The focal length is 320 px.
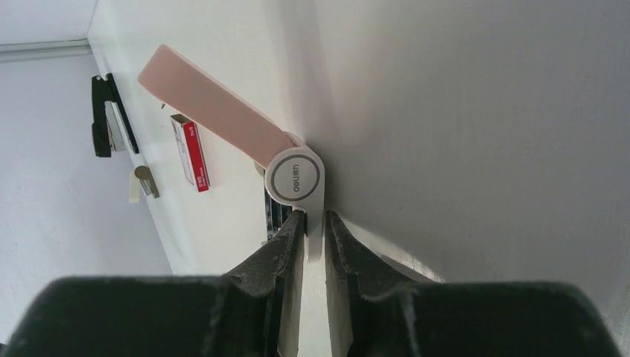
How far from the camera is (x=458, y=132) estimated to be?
9.2cm

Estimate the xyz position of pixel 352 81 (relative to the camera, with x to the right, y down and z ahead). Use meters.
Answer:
(0.013, -0.036, 0.118)

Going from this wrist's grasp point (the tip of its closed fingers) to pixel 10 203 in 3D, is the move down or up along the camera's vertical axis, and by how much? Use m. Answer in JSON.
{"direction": "down", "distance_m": 0.037}

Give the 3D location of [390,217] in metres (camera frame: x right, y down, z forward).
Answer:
(0.028, 0.015, 0.125)

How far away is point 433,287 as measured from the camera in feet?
0.110

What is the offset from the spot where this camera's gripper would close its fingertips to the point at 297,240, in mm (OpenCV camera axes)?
(-5, 4, -41)

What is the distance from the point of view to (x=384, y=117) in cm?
11.1

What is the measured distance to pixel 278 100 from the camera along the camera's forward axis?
16.2 centimetres

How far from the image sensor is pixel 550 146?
0.074 m

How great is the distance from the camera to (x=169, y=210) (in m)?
0.568

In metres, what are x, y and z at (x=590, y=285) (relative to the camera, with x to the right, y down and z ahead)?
(0.066, 0.026, 0.077)

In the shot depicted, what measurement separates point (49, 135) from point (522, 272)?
3.025 feet

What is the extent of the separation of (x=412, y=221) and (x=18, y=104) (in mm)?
895

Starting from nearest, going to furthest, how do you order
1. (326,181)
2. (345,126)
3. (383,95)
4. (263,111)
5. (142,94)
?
(383,95), (345,126), (326,181), (263,111), (142,94)

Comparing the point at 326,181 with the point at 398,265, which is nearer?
the point at 398,265

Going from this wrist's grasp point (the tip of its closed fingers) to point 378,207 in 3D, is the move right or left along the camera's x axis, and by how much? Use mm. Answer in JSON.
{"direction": "right", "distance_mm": 26}

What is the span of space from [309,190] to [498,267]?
0.072 m

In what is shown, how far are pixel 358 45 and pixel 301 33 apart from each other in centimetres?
3.3

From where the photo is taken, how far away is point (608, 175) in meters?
0.068

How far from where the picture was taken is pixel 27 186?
2.320ft

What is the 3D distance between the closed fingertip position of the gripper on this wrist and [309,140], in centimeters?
3.6

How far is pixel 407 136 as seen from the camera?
0.106 metres

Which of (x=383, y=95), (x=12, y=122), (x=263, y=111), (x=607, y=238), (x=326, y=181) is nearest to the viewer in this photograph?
(x=607, y=238)

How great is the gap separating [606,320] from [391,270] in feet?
0.174

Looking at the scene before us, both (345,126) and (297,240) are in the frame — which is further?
(345,126)

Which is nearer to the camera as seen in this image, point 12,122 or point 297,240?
point 297,240

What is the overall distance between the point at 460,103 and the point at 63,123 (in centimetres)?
90.1
